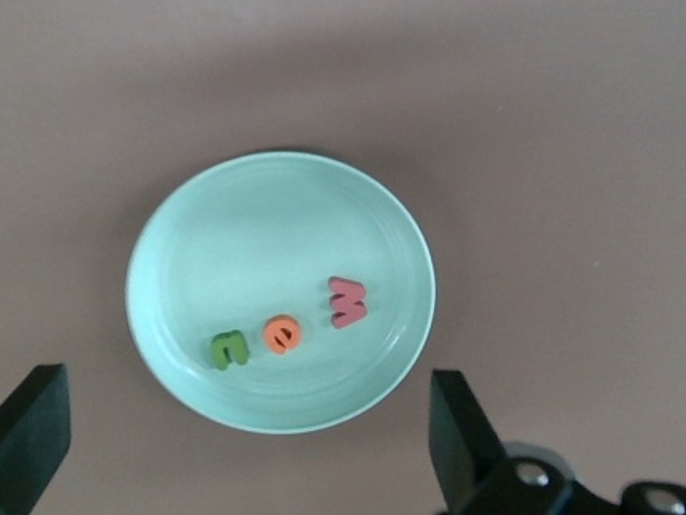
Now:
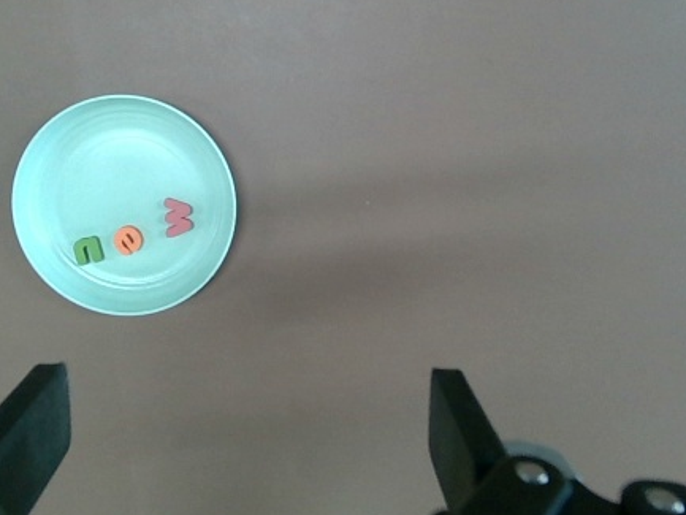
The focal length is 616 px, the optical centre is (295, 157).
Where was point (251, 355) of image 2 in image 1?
hidden
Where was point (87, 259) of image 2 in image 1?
[229, 362]
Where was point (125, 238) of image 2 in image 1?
[280, 333]
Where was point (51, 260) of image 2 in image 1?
[178, 365]
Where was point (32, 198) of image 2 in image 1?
[150, 291]
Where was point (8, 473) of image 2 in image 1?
on the gripper
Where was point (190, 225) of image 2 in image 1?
[365, 312]
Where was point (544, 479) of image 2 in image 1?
on the gripper
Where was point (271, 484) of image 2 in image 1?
out of view
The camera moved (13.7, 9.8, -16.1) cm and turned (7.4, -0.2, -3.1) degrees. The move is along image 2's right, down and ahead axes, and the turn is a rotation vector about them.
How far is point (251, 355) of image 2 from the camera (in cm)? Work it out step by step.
In image 1: hidden, so can't triangulate
Depth by eye ≈ 58.1 cm
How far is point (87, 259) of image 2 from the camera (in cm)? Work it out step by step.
In image 1: (229, 362)
Lens distortion: small
Without the rotation = (229, 362) rotated by (-7.4, 0.2, 3.1) degrees = (214, 451)
Shift in y = 451 - 259 = 192 px
Pixels from centre = 451 - 157 = 294 px
Depth = (focal length * move down - pixels from centre * move ahead) / shift = (616 * 9.8 - 294 * (-16.1)) / 192 = (6036.8 - (-4733.4)) / 192 = 10770.2 / 192 = 56.1 cm
